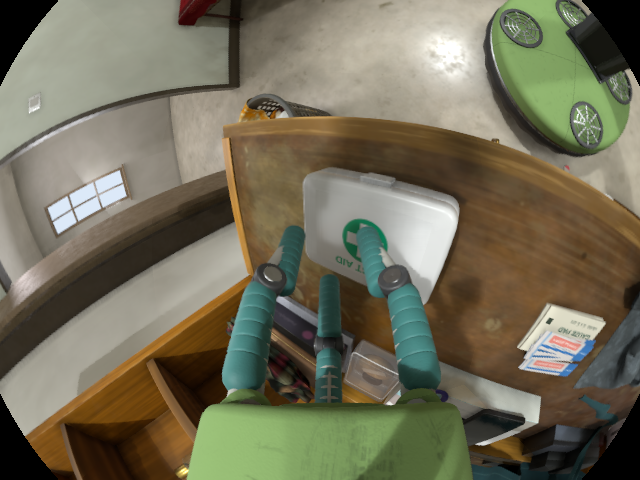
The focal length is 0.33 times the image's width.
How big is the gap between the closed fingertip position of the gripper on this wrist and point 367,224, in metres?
0.054

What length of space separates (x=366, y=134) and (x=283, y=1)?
4.706ft

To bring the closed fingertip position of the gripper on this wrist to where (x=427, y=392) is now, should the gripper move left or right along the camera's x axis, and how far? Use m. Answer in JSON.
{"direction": "right", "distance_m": 0.023}

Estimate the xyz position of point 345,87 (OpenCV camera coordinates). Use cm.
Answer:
(12.0, -71.6, 82.2)

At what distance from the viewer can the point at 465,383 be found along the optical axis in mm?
186

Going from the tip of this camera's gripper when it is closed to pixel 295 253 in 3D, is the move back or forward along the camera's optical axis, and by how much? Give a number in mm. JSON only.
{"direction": "back", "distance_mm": 23}

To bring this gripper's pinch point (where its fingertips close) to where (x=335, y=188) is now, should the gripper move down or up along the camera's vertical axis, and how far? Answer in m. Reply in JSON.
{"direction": "up", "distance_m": 0.055}

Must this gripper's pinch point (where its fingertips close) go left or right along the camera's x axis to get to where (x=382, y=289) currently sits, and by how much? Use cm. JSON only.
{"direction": "right", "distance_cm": 1.9}

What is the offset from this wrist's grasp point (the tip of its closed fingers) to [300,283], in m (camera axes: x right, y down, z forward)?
(-0.037, 0.055, 0.204)

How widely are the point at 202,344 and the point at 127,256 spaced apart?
72.5 centimetres

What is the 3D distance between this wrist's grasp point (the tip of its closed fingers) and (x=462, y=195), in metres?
0.116

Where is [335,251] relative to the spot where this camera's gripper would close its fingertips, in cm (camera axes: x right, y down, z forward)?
(0.8, -0.3, 7.1)

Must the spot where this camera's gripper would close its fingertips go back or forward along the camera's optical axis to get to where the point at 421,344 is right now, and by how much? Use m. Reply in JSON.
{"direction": "back", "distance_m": 0.073}

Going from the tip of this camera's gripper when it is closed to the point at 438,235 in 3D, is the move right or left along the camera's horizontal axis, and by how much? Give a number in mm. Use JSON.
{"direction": "right", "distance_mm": 75}

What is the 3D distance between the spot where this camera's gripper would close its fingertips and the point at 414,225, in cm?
6.5

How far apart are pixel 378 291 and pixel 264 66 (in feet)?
4.863

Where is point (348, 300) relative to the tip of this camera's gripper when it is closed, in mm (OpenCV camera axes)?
(32, 68, 151)

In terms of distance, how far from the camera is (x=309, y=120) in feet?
0.633

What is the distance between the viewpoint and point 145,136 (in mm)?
1946

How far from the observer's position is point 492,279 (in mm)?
146
